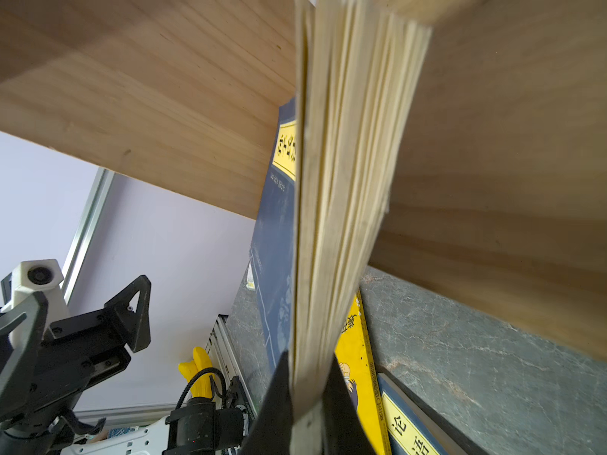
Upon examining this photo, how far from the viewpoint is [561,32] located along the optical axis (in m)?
0.094

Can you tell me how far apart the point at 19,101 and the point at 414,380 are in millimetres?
418

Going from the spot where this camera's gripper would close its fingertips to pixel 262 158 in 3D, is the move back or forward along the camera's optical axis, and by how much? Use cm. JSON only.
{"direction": "forward", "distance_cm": 14.3}

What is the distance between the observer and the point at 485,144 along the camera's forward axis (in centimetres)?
10.6

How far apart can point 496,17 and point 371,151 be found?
0.372 feet

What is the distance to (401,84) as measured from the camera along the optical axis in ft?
0.205

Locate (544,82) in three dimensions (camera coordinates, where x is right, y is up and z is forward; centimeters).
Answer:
(9.2, 5.2, 9.5)

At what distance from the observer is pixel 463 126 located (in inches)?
4.57

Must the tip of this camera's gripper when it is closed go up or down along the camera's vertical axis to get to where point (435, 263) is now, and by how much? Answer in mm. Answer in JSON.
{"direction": "up", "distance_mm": 33}

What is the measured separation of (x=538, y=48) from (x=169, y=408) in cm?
104.4

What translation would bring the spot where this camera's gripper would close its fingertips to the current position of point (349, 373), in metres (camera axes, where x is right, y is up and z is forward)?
(0.065, -0.142, 0.264)

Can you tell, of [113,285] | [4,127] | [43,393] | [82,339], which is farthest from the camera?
[113,285]

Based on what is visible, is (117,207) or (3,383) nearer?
(3,383)

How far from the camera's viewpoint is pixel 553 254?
0.082m

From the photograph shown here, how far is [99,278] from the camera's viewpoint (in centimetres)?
62.1

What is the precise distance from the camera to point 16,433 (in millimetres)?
241

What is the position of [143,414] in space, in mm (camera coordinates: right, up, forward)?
(-463, -505, 753)

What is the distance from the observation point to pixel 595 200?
0.254 ft

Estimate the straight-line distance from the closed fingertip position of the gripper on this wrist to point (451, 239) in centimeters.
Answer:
7.8

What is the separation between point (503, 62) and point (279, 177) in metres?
0.150

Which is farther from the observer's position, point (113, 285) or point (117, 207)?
point (113, 285)

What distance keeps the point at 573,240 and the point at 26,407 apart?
1.169ft

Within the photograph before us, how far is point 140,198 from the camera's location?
0.611 m

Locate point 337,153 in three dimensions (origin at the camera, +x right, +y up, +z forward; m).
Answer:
(0.009, 0.018, 0.065)

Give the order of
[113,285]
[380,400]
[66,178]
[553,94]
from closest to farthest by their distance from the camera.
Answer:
[553,94] < [380,400] < [66,178] < [113,285]

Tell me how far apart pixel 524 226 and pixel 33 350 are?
0.315 metres

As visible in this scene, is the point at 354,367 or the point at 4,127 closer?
the point at 4,127
